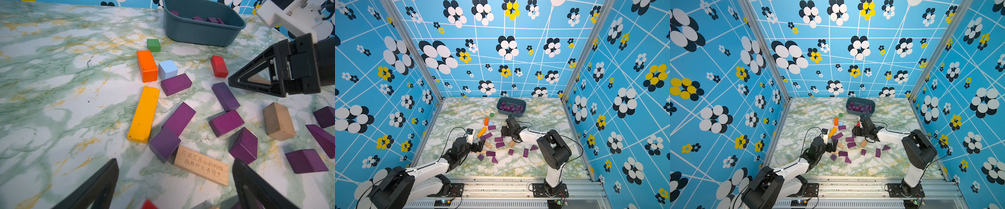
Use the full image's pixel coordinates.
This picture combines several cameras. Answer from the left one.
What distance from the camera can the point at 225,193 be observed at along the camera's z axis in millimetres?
160

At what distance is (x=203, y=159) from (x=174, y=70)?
15.5cm

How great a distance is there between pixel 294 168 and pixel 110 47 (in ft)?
1.39

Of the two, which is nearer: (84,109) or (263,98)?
(84,109)

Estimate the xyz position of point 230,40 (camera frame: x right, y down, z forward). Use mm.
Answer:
(175, -163, 357)

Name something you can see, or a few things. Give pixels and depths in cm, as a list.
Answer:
- tan block (201, 165): 16.1 cm

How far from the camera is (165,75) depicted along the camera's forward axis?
230mm

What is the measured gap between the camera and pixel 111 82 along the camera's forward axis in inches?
8.84

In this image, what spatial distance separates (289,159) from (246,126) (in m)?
0.08

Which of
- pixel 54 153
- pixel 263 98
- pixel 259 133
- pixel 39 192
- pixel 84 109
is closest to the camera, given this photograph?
pixel 39 192

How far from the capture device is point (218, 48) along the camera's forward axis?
1.220 feet

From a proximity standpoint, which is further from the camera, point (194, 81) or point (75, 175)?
point (194, 81)

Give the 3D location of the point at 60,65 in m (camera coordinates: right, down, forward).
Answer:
(-0.215, -0.058, 0.223)

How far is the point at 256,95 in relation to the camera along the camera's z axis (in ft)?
0.93

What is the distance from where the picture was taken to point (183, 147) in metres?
0.17

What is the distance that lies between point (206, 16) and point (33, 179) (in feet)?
1.79

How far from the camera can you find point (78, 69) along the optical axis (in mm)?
226

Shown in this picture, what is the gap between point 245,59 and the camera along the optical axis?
0.36 metres
